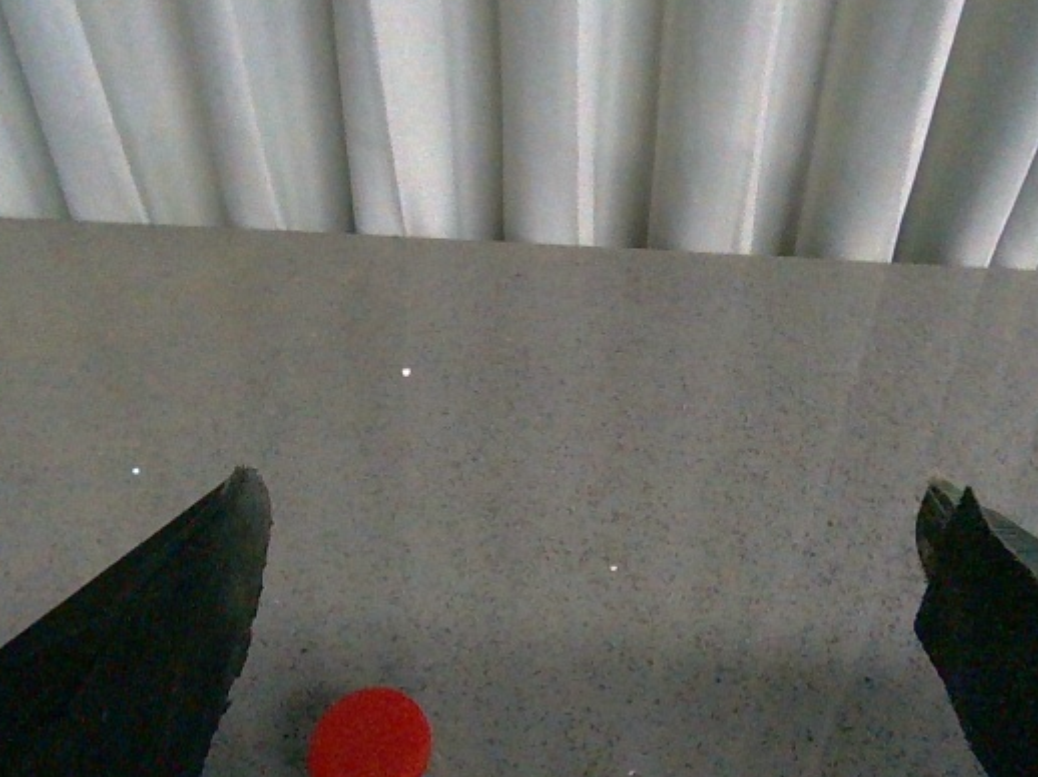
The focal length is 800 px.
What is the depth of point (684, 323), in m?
0.599
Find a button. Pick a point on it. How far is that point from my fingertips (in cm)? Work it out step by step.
Where the fingertips would meet: pixel (584, 500), depth ≈ 10.2 cm
Button: pixel (371, 747), depth ≈ 24.0 cm
Forward = object depth - fingertip depth = 24.0 - 10.2 = 13.8 cm
Right of the fingertips ≈ -5.2 cm
Down from the fingertips ≈ 10.4 cm
Distance = √(forward² + right² + down²) = √(13.8² + (-5.2)² + 10.4²) = 18.0 cm
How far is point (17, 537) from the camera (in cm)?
41.5
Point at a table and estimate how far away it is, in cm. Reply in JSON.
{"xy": [676, 443], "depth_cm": 47.7}
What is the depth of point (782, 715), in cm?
32.7
